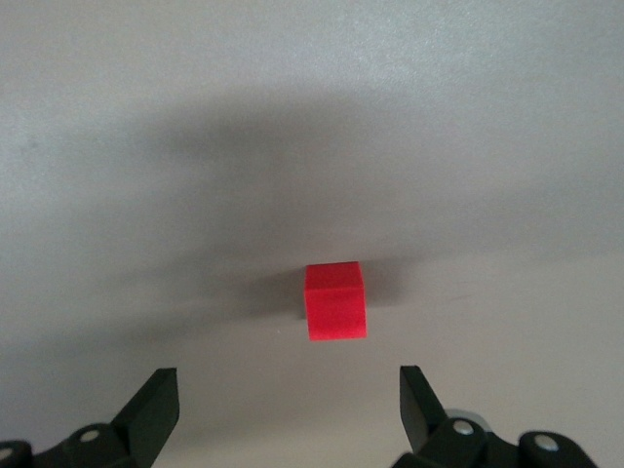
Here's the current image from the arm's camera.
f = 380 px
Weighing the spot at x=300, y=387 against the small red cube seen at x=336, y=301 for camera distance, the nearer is the small red cube seen at x=336, y=301.
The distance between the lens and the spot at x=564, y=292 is 0.252 m.
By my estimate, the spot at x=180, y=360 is 0.279 m from the camera.
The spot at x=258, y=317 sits 0.265 m from the camera.
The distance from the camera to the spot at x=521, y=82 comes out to 0.207 m.
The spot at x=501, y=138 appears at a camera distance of 0.218 m.
